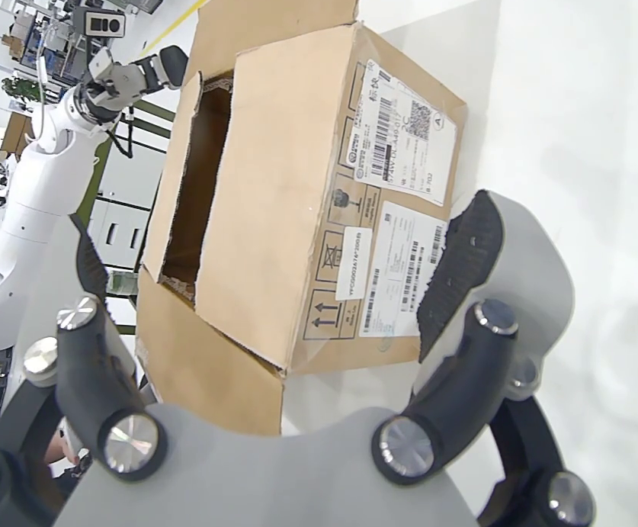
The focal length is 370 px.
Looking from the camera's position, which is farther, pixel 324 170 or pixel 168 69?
pixel 168 69

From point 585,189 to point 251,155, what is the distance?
0.800 feet

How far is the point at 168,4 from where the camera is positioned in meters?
3.224

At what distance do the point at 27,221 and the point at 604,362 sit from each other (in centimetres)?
67.3

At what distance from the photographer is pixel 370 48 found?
22.2cm

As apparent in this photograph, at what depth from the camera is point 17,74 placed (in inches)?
172.83

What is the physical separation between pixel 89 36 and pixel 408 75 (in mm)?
442

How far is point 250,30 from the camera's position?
0.304 meters

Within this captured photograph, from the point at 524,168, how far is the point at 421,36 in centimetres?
18.9

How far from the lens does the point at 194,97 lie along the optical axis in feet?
1.292

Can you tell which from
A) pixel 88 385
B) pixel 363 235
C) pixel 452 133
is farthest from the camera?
pixel 452 133

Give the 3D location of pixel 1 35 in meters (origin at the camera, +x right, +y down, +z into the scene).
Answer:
(-4.322, -3.004, 3.871)

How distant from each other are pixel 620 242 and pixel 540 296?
22.0 centimetres

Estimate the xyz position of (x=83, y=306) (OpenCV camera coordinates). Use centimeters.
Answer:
(-5.4, 1.0, 7.9)

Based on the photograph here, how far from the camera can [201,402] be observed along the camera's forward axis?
0.315 m

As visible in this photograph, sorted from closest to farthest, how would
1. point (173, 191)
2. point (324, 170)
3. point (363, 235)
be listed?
point (324, 170) < point (363, 235) < point (173, 191)

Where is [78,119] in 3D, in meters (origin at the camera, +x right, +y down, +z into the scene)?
(-0.347, -0.201, 0.457)

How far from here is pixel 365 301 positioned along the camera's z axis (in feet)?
0.886

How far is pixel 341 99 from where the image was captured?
0.217 metres

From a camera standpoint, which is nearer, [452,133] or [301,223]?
[301,223]

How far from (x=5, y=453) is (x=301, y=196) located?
194 millimetres

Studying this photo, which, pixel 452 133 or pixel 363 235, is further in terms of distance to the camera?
pixel 452 133

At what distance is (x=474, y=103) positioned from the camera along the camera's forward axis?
0.321m
